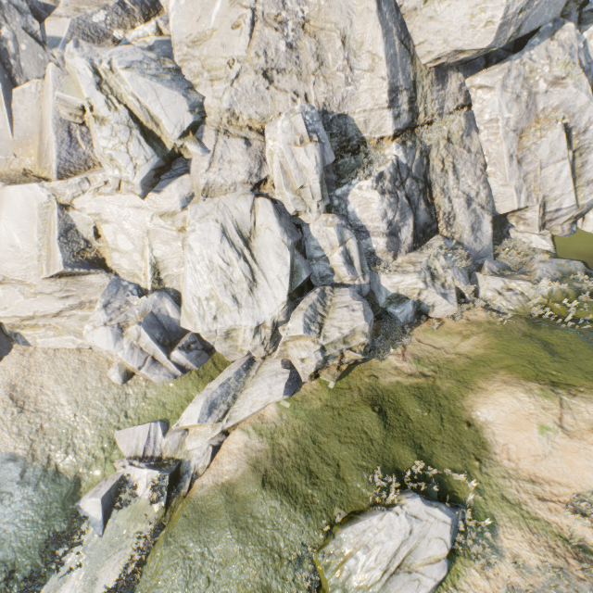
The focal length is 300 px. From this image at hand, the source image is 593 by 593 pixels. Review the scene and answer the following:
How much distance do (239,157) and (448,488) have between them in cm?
1384

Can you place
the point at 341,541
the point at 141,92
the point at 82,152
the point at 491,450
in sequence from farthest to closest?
the point at 82,152 > the point at 141,92 > the point at 491,450 > the point at 341,541

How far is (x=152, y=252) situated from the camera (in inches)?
517

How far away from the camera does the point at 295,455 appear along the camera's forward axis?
9984 mm

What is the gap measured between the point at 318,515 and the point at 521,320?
10.2m

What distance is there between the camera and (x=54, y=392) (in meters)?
12.6

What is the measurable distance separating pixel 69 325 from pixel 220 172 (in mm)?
9722

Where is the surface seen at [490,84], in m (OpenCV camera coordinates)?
(8.22, -8.96, 12.55)

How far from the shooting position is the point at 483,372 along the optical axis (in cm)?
1051

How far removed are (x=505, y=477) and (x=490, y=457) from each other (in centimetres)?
57

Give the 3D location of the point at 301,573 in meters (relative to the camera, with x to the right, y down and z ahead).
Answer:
(0.14, 7.35, 7.88)

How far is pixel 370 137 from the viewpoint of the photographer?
12.6m

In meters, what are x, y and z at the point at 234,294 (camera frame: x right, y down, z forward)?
(-2.45, -0.09, 11.80)

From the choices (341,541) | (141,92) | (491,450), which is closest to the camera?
(341,541)

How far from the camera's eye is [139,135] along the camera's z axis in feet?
39.3

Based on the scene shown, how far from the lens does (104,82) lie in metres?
11.6

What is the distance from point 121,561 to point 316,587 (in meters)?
6.41

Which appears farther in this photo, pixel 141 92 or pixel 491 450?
pixel 141 92

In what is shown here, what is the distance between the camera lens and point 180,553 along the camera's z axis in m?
8.77

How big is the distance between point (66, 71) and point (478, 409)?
2105 centimetres

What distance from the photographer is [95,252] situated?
13102 mm

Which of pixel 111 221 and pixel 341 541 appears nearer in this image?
pixel 341 541
